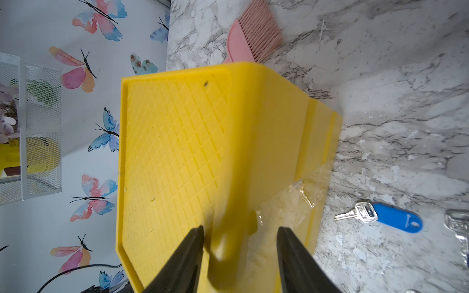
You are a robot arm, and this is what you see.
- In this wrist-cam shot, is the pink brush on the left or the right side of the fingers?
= right
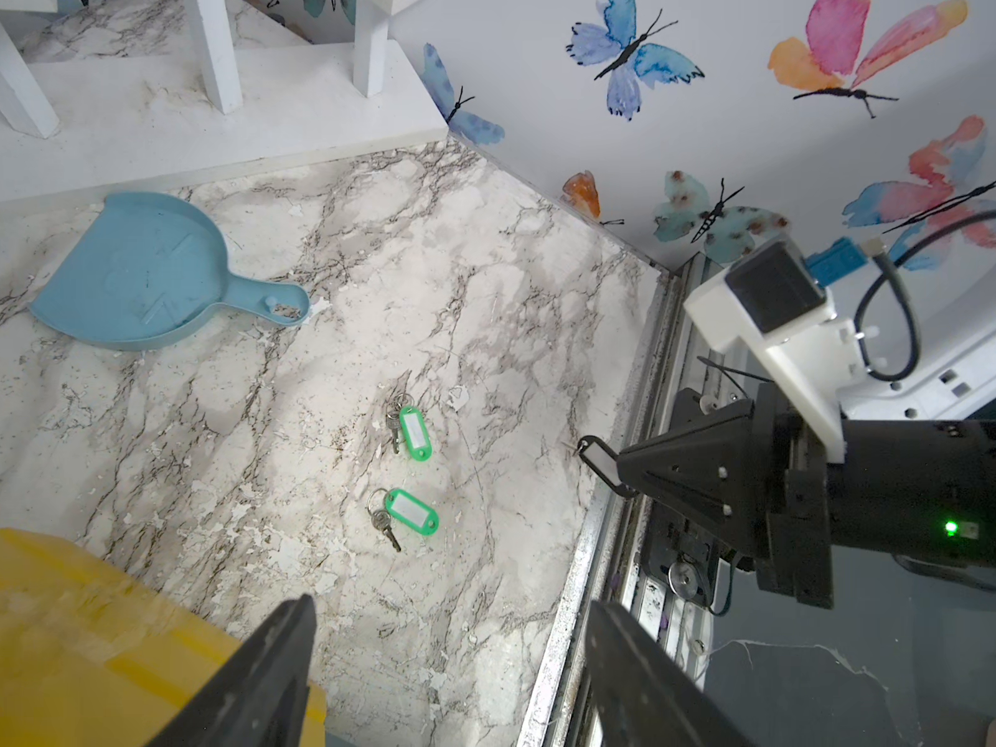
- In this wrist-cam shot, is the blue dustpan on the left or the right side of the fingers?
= left
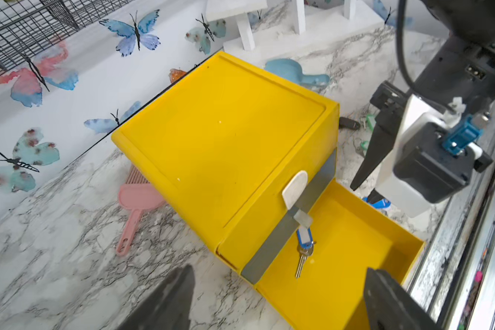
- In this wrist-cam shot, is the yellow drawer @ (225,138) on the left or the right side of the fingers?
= left
